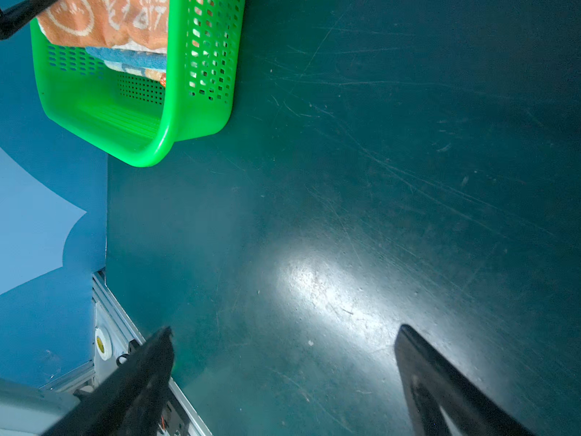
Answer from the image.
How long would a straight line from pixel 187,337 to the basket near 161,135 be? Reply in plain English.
In the real scene, pixel 187,337 and the basket near 161,135 are separated by 32.2 cm, point to point.
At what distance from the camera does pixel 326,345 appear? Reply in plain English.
In this image, the depth of pixel 326,345 is roughly 24.7 cm.
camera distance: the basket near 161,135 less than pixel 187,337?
Yes
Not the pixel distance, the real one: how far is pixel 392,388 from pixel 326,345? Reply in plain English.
Pixel 392,388 and pixel 326,345 sit about 6.1 cm from each other.
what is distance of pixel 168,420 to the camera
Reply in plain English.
Looking through the camera, pixel 168,420 is about 43.7 cm away.
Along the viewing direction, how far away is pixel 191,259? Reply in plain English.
The image puts pixel 191,259 at a depth of 35.3 cm.
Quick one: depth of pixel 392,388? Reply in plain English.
In camera coordinates, pixel 392,388 has a depth of 21.7 cm.
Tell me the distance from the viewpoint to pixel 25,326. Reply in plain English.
The distance between the camera and pixel 25,326 comes out to 53.4 cm.
